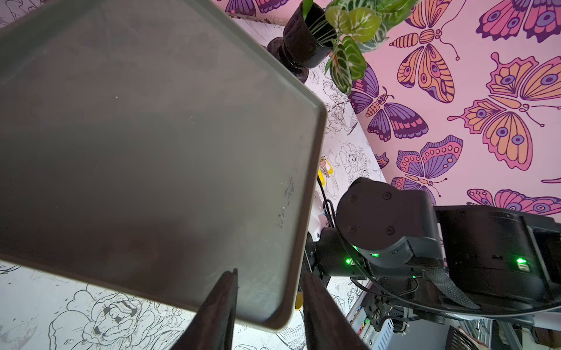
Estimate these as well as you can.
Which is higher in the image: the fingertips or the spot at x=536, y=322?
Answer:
The fingertips are higher in the image.
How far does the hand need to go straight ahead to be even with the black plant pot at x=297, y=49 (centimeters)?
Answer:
34.3 cm.
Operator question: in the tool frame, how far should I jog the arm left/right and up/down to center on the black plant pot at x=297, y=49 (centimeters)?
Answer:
Move the gripper 4.5 cm to the right and 11.3 cm up.
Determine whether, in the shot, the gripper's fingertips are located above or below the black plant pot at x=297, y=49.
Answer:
The gripper's fingertips appear below the black plant pot at x=297, y=49 in the shot.
